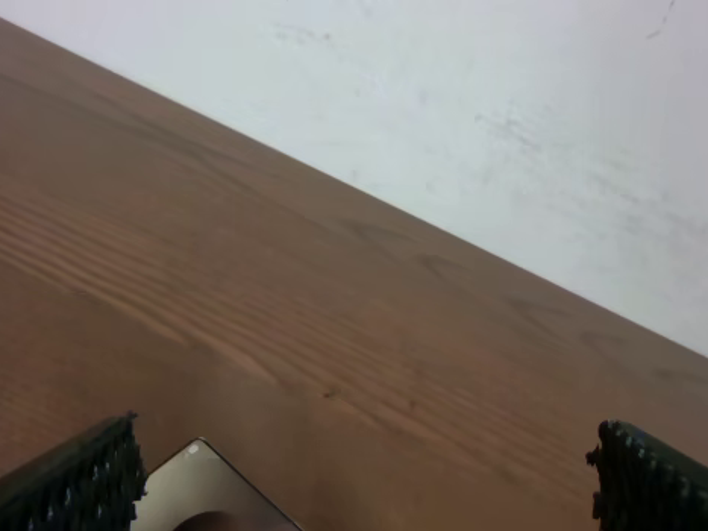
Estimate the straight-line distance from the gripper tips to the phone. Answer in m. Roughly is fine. ~0.17 meters
